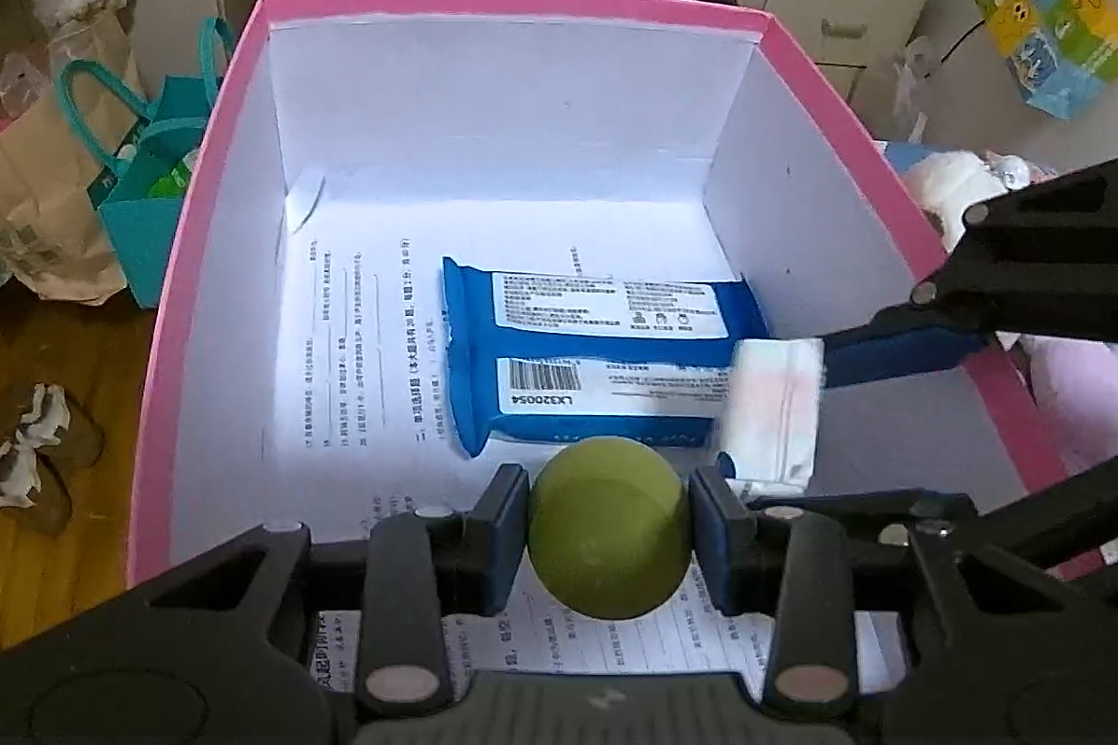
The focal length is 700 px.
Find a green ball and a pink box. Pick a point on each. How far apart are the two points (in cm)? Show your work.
Green ball: at (607, 530), depth ≈ 13.5 cm
Pink box: at (207, 192), depth ≈ 16.0 cm
Offset in the image plane ≈ 12.8 cm
Depth offset = 16.0 - 13.5 = 2.5 cm
Total distance = √(offset in the image plane² + depth offset²) = √(12.8² + 2.5²) = 13.0 cm
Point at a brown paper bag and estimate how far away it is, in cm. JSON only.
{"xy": [25, 201], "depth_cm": 64.2}
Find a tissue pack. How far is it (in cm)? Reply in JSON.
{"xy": [773, 411], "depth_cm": 16.5}
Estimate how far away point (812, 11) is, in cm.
108.5
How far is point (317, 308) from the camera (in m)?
0.264
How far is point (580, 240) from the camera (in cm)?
31.1
